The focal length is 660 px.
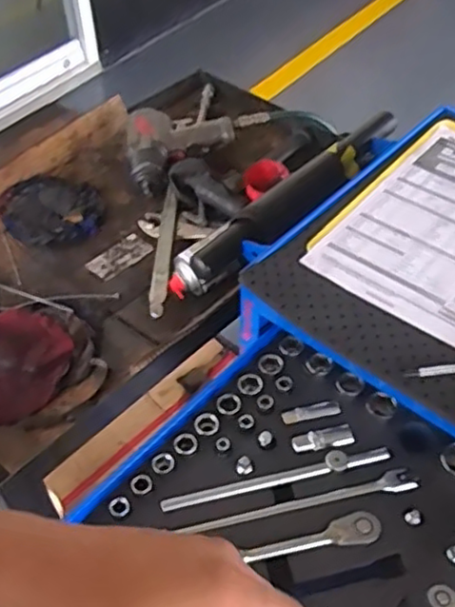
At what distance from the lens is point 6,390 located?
2.685ft

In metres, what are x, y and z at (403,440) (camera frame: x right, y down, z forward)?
(0.191, 0.150, 0.701)

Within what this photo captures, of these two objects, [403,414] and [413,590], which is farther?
[403,414]

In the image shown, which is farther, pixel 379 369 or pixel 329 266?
pixel 329 266

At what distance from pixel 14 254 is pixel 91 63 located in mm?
1950

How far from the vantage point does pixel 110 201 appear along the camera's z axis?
1.08m

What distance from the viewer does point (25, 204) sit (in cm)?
106.6

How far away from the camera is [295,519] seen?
645 millimetres

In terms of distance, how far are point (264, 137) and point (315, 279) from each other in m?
0.50

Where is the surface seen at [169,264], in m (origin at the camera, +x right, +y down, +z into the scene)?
(-0.082, -0.053, 0.947)

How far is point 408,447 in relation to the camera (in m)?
0.70

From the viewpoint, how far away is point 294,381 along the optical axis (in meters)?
0.75

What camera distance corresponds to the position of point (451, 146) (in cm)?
91.0

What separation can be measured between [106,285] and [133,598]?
2.316 ft

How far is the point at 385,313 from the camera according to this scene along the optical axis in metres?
0.72

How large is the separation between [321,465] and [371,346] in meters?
0.14

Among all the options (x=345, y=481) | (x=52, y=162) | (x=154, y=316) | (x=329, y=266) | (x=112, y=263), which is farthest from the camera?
(x=52, y=162)

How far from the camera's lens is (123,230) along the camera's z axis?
1.04m

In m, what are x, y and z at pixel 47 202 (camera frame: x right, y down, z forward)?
(-0.286, -0.157, 1.071)

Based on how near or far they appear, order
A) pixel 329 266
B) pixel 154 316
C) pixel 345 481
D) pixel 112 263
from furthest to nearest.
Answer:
pixel 112 263
pixel 154 316
pixel 329 266
pixel 345 481

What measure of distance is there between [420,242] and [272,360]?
8.83 inches

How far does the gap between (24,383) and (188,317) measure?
0.23 metres

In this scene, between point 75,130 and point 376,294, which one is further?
point 75,130
